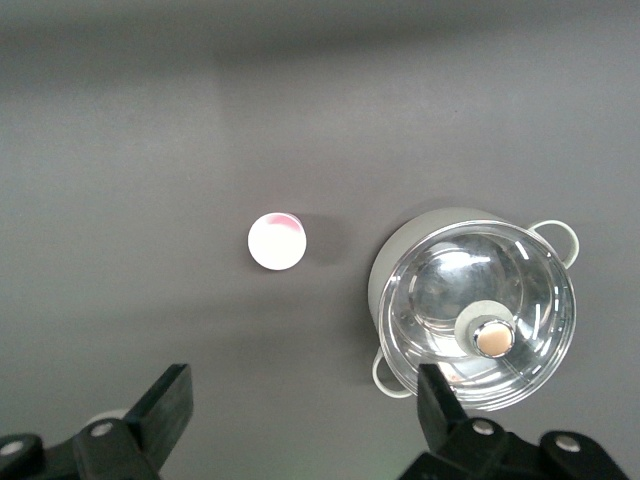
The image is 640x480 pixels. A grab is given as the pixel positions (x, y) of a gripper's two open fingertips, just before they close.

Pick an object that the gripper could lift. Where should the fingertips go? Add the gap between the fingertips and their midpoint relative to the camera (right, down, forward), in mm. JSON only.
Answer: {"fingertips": [[252, 220], [288, 271]], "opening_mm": 90, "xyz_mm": [-75, 7, 564]}

